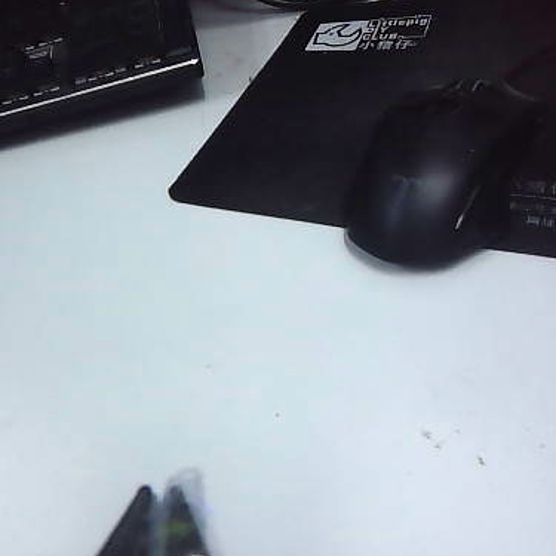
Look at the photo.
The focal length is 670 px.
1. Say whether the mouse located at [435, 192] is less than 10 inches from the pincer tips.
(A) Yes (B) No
(A)
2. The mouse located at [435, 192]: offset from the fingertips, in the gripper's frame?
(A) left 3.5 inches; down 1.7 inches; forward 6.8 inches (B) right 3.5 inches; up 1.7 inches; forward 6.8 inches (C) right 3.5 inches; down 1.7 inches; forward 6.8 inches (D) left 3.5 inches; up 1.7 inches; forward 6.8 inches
(C)
